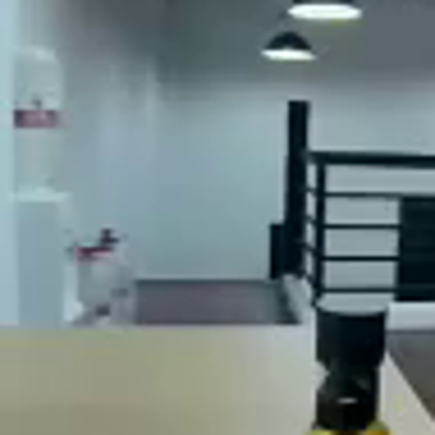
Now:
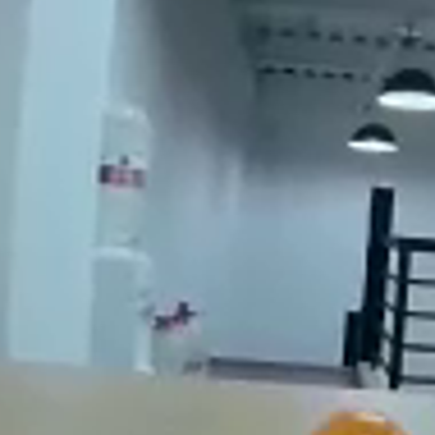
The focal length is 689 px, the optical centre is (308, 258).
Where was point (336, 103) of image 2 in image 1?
[249, 11]
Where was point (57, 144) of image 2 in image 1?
out of view
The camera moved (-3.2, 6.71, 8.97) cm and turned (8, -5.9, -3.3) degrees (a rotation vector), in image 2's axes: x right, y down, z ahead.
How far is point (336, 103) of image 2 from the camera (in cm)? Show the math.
Match in image 1: (249, 11)
Lens distortion: too large to triangulate
Depth by eye ≈ 467.8 cm
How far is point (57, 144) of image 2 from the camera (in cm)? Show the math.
Match in image 1: out of view, so can't triangulate
Depth by eye ≈ 138.6 cm
